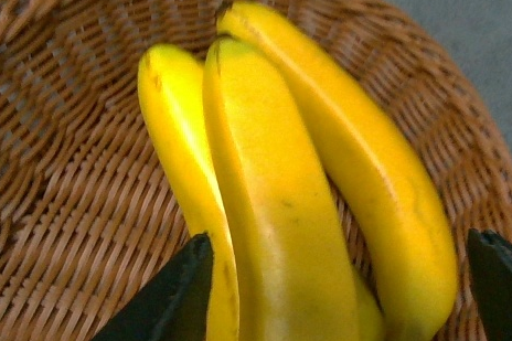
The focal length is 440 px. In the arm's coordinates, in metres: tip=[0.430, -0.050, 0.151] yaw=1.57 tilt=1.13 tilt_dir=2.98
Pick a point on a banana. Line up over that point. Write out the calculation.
Banana: pixel (379, 173)
Spot straight below the gripper: (279, 282)
Error right in the image ≈ 0.060 m
Error up in the image ≈ 0.067 m
Image right, in the arm's axes = (cos(yaw), sin(yaw)) = (cos(1.57), sin(1.57)) = (0.001, 1.000)
Image up, in the arm's axes = (-sin(yaw), cos(yaw)) = (-1.000, 0.001)
Move = error right × image right + error up × image up = 0.060 × (0.001, 1.000) + 0.067 × (-1.000, 0.001) = (-0.067, 0.060) m
Goal = tip + move = (0.430, -0.050) + (-0.067, 0.060) = (0.363, 0.010) m
Length of the move = √((-0.067)² + 0.060²) = 0.090 m
Lined up before moving (within 0.02 m)? 0.090 ≥ 0.02, so no
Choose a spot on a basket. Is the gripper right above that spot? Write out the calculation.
Basket: pixel (60, 215)
Spot straight below the gripper: (279, 282)
Error right in the image ≈ -0.075 m
Error up in the image ≈ 0.042 m
Image right, in the arm's axes = (cos(yaw), sin(yaw)) = (cos(1.57), sin(1.57)) = (0.001, 1.000)
Image up, in the arm's axes = (-sin(yaw), cos(yaw)) = (-1.000, 0.001)
Move = error right × image right + error up × image up = -0.075 × (0.001, 1.000) + 0.042 × (-1.000, 0.001) = (-0.042, -0.075) m
Goal = tip + move = (0.430, -0.050) + (-0.042, -0.075) = (0.388, -0.125) m
Length of the move = √((-0.042)² + (-0.075)²) = 0.086 m
Lined up (within 0.02 m)? 0.086 ≥ 0.02, so no
